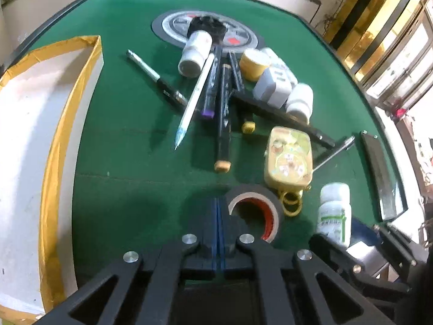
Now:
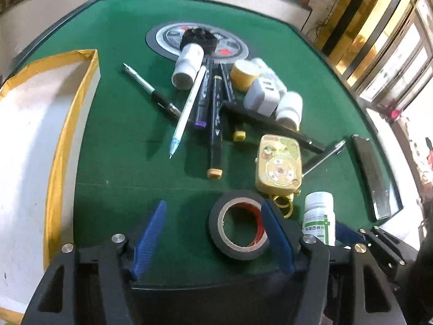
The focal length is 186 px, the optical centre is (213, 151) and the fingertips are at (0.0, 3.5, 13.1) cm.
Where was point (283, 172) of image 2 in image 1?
[294, 167]
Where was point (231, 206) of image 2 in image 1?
[239, 201]
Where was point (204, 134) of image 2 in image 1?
[211, 124]
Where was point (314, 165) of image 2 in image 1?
[324, 160]
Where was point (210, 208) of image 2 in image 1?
[217, 203]
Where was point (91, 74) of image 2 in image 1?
[93, 61]
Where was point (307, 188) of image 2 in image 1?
[318, 184]
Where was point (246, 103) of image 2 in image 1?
[256, 94]
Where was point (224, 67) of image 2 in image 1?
[233, 56]
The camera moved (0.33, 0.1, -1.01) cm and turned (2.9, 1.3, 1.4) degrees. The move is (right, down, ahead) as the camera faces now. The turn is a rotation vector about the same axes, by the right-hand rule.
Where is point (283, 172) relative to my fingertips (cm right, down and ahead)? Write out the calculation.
Same point in image 1: (294, 167)
Lens distortion: small
Without the rotation = (294, 167) rotated by (-2.9, -1.3, -1.4) degrees = (290, 174)
Disparity in x = 290 - 283 = 7 px, too small to triangulate
Depth by eye ≈ 17.3 cm
Right of the camera ≈ 6.9 cm
Down from the camera ≈ 2.1 cm
Offset = (right, down, depth) - fingertips = (6.9, 2.1, 17.3) - (0.0, 3.5, 13.1) = (6.9, -1.4, 4.2) cm
Between the fingers? no
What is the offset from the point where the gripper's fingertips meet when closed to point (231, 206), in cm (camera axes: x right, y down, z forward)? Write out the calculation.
Same point in image 1: (239, 201)
Lens distortion: small
Without the rotation = (239, 201) rotated by (-2.9, -1.3, -1.4) degrees = (236, 210)
Disparity in x = 236 - 231 = 5 px, too small to triangulate
Depth by eye ≈ 15.6 cm
Right of the camera = (x - centre x) * depth / focal length = (231 - 213) * 15.6 / 186 = 1.5 cm
Down from the camera = (y - centre y) * depth / focal length = (206 - 151) * 15.6 / 186 = 4.6 cm
Offset = (right, down, depth) - fingertips = (1.5, 4.6, 15.6) - (0.0, 3.5, 13.1) = (1.5, 1.1, 2.5) cm
Between the fingers? no
